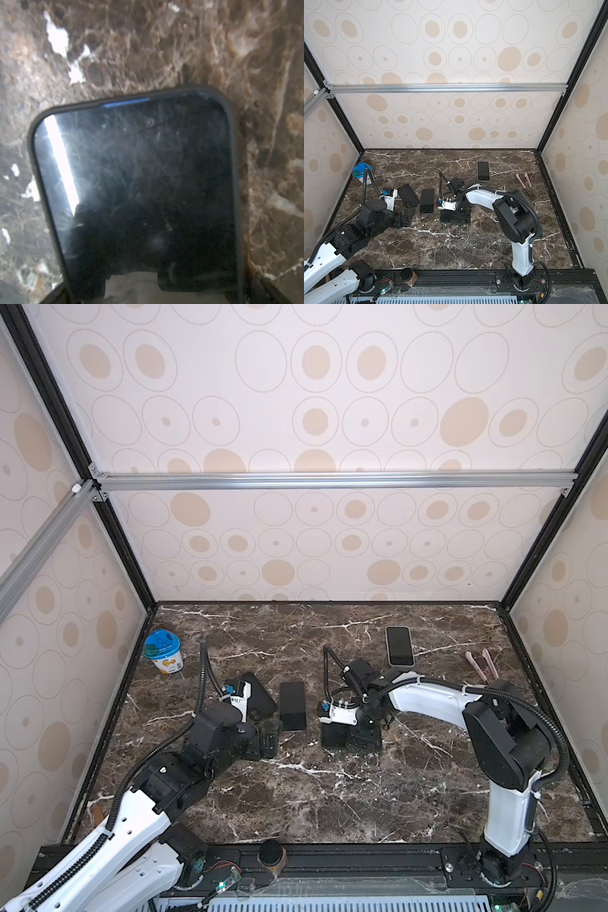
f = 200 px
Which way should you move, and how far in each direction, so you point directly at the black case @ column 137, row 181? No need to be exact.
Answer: left: 0 inches; up: 2 inches
